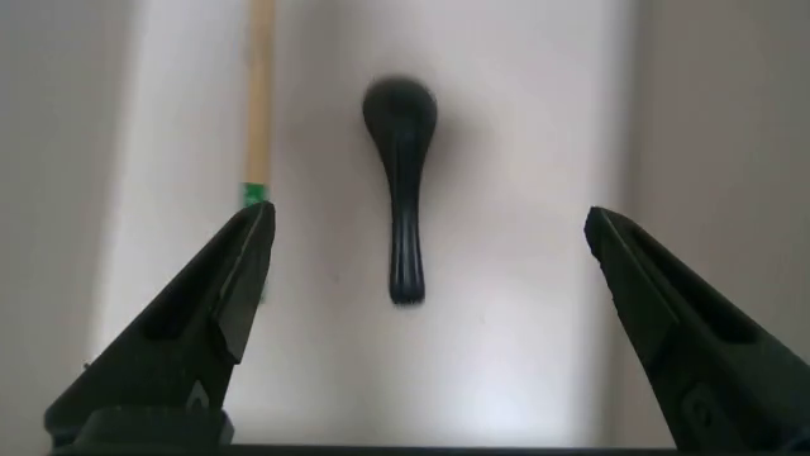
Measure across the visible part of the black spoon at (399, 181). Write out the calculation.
Real size: about 14.0 cm
Edge pixels: (399, 77), (399, 303)
Size in pixels = 303 - 77 = 226 px
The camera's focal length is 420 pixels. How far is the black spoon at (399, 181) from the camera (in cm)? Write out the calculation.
Depth = focal length * real size / size in pixels = 420 * 14.0 / 226 = 26.0 cm
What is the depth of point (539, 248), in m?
0.27
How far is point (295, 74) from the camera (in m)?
0.26
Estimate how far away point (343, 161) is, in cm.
26.6
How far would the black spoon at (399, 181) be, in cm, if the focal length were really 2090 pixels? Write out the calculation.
Depth = focal length * real size / size in pixels = 2090 * 14.0 / 226 = 129.5 cm
